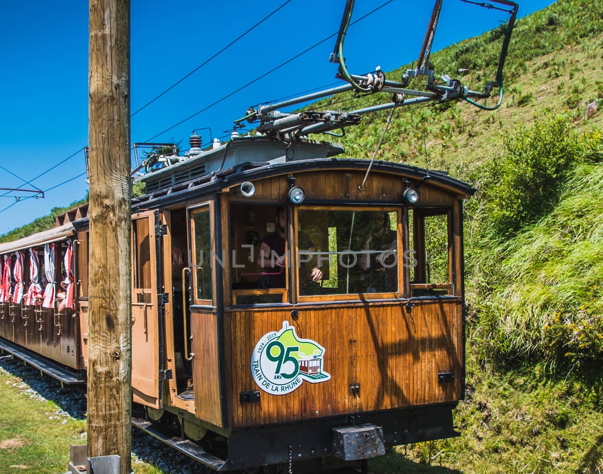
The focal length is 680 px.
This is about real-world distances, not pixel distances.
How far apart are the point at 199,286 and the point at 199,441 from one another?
6.39ft

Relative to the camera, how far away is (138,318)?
8207 mm

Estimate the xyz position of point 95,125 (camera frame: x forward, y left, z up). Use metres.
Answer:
(4.89, 1.47, 0.79)

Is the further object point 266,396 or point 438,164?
point 438,164

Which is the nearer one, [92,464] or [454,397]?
[92,464]

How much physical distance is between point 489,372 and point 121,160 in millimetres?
6363

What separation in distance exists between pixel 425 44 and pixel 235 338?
11.7 feet

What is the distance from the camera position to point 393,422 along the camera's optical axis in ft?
23.7

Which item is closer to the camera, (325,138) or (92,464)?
(92,464)

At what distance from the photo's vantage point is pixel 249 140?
27.3 ft

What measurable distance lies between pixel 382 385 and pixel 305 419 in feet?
3.02

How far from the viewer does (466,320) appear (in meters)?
10.5

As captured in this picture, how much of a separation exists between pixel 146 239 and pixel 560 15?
93.7 feet

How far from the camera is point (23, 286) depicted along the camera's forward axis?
49.4ft

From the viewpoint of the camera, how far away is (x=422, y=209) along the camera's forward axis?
776cm

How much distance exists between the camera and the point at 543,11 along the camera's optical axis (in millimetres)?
34538

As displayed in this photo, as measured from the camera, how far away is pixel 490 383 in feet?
30.4

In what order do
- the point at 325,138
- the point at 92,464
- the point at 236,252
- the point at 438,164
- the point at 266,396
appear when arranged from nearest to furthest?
the point at 92,464 → the point at 266,396 → the point at 236,252 → the point at 438,164 → the point at 325,138

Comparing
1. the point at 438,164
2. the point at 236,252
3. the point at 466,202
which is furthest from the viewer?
the point at 438,164

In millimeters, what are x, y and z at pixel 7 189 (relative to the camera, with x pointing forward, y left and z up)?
(24109, 10355, 1667)

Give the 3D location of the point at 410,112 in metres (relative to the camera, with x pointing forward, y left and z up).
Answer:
(25.71, -4.09, 4.66)

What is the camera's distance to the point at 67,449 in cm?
918

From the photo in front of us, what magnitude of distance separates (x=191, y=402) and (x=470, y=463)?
12.7 ft
